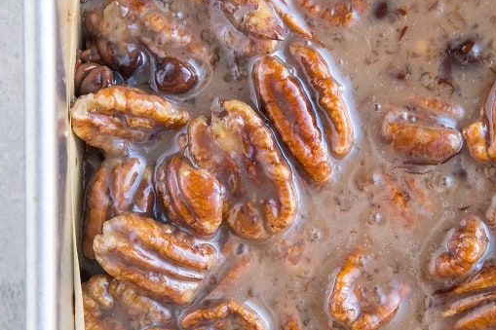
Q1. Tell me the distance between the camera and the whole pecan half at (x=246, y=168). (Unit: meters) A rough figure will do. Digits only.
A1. 0.31

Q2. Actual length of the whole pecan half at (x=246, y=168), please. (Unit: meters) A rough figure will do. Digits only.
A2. 0.03

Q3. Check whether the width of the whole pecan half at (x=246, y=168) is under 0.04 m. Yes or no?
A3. yes

